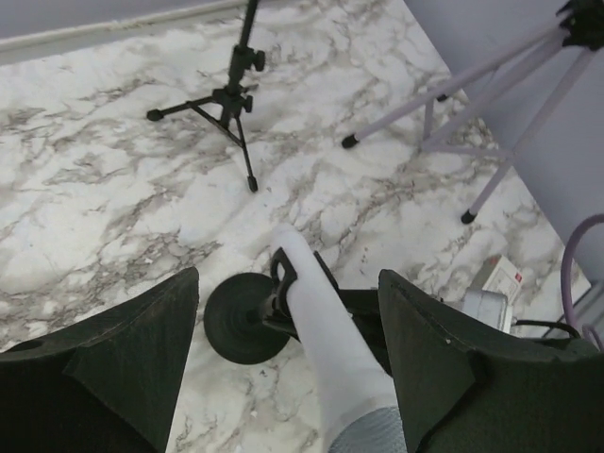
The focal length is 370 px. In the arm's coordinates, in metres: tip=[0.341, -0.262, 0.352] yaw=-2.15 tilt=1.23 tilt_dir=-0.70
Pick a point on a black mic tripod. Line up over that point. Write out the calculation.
Black mic tripod: pixel (233, 98)
Spot straight below the gripper: (213, 334)
Gap right in the image ≈ -0.007 m (measured in the arm's xy plane; from this camera angle, the point appears right of the landing spot)
Gap up in the image ≈ 0.267 m
Image right, in the arm's axes = (cos(yaw), sin(yaw)) = (cos(-2.15), sin(-2.15)) = (-0.547, -0.837)
Image up, in the arm's axes = (-sin(yaw), cos(yaw)) = (0.837, -0.547)
Move = gap right · image right + gap up · image up = -0.007 · (-0.547, -0.837) + 0.267 · (0.837, -0.547) = (0.227, -0.140) m
Target = tip + move = (0.341, -0.262) + (0.227, -0.140) = (0.568, -0.402) m
Distance to move = √(0.227² + (-0.140)²) = 0.267 m
Already lined up (within 0.02 m)? 0.267 ≥ 0.02, so no
